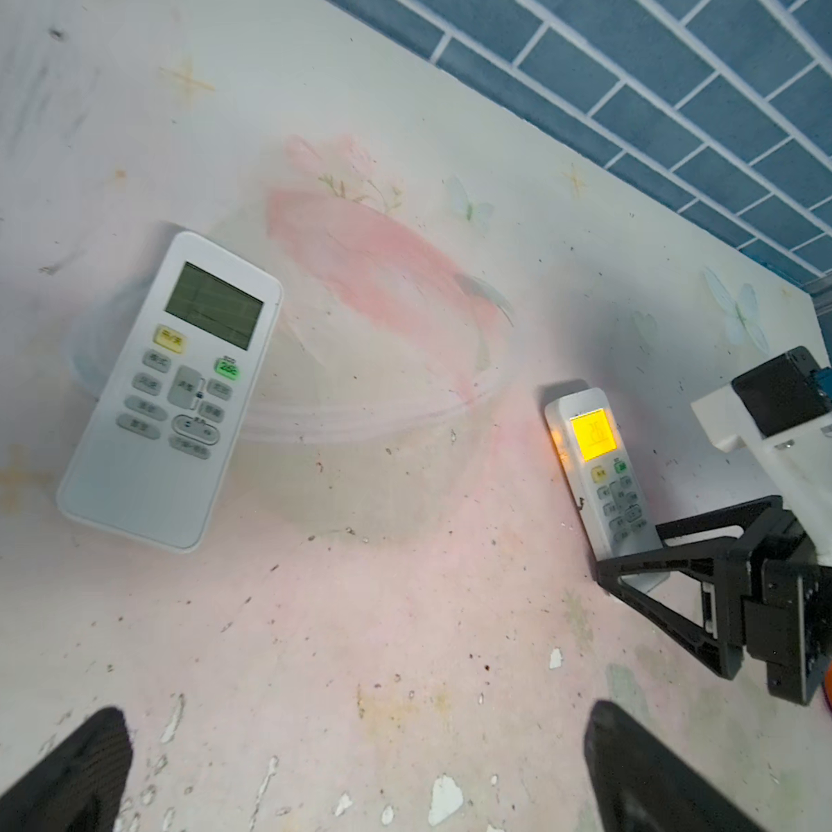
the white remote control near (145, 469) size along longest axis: 130mm
